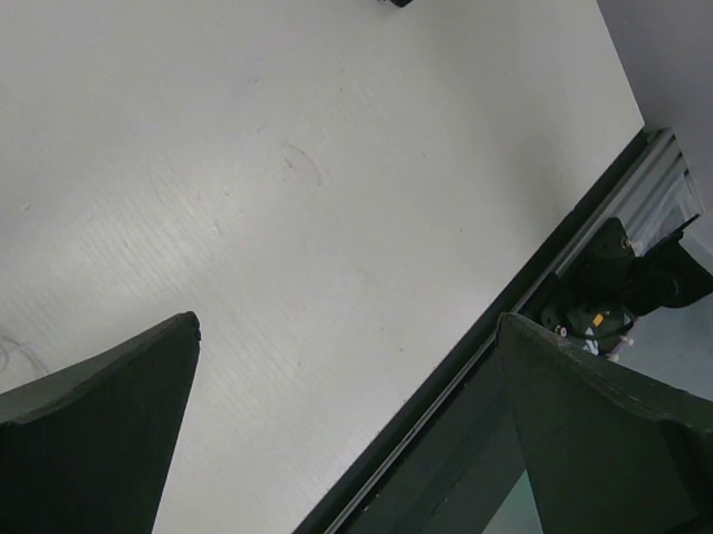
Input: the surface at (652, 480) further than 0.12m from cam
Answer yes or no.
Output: no
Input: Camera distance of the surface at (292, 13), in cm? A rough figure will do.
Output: ~41cm
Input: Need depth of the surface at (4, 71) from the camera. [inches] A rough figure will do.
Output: ~12in
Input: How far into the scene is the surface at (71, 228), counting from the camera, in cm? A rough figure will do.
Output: ~32cm
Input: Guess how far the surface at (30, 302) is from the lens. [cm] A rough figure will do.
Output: ~31cm
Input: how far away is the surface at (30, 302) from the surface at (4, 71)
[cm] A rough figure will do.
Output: ~14cm
